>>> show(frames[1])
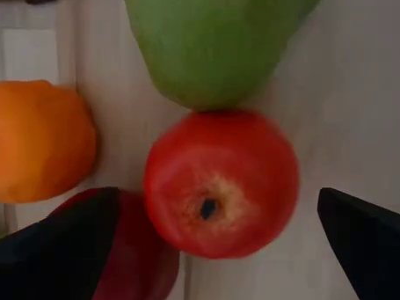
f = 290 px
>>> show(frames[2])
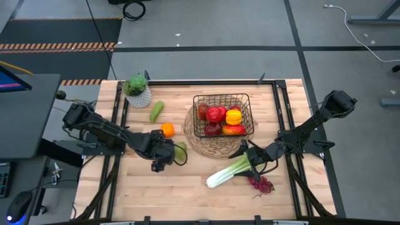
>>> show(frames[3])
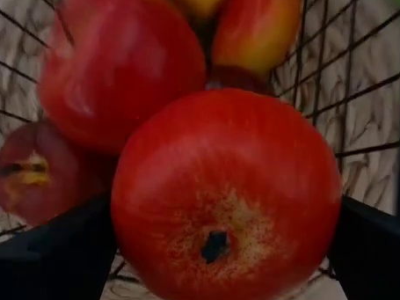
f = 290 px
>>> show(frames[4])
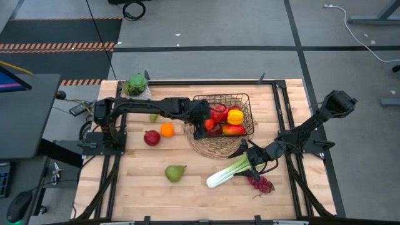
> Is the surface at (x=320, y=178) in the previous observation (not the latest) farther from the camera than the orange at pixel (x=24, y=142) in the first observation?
no
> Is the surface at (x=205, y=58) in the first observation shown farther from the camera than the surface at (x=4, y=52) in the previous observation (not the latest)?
no
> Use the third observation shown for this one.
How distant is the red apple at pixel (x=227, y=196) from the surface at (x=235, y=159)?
~1.0 cm
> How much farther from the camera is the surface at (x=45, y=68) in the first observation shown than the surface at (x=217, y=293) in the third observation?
10.5 cm
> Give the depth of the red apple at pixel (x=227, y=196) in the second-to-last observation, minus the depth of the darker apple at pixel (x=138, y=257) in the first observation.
-6.0 cm
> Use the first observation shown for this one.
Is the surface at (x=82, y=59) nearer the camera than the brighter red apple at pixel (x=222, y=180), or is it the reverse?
the brighter red apple at pixel (x=222, y=180)
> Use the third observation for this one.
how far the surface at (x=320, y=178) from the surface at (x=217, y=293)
~4.3 cm
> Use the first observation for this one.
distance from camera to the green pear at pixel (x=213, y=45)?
~9.3 cm
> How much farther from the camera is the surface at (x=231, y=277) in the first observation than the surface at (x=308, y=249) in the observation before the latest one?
10.8 cm
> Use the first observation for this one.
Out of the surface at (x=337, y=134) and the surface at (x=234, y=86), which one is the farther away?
the surface at (x=337, y=134)
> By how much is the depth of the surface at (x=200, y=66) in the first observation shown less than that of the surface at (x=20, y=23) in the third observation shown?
15.6 cm
